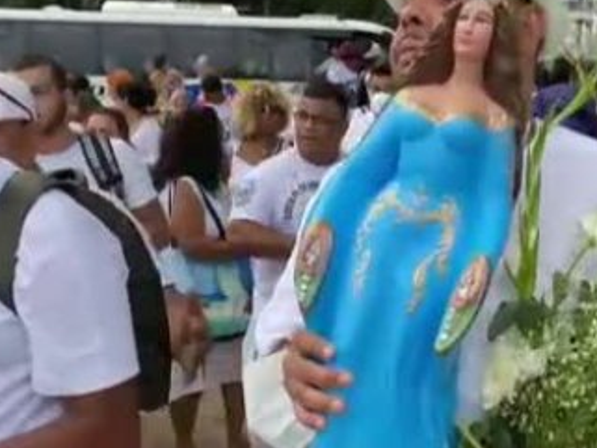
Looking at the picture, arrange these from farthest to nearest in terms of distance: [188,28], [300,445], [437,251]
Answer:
[188,28]
[300,445]
[437,251]

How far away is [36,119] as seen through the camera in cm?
552

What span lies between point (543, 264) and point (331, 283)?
29cm

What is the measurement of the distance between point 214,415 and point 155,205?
2.39 meters

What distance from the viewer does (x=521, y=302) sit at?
7.05 feet

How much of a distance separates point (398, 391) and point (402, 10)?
1.97 feet

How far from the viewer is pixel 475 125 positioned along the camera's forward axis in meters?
2.16

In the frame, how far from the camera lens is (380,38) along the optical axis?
2236 cm

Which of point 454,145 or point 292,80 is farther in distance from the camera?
point 292,80

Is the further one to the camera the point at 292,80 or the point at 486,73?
the point at 292,80

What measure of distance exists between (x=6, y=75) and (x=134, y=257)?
239 cm

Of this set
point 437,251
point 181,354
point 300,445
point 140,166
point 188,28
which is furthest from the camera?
point 188,28

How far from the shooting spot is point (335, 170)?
2.28 meters

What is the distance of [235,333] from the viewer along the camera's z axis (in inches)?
281

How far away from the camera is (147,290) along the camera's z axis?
121 inches

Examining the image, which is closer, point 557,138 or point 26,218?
point 557,138

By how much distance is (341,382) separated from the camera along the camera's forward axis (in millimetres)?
2195

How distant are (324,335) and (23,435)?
0.89m

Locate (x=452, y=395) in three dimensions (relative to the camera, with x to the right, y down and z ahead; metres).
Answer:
(0.20, 0.22, 2.20)

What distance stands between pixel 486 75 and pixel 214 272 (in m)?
4.79

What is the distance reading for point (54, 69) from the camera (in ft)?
21.4

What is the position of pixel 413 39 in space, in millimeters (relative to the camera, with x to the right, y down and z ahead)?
(159, -253, 2322)

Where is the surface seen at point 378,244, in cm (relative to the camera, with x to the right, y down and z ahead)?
(10, 3, 219)
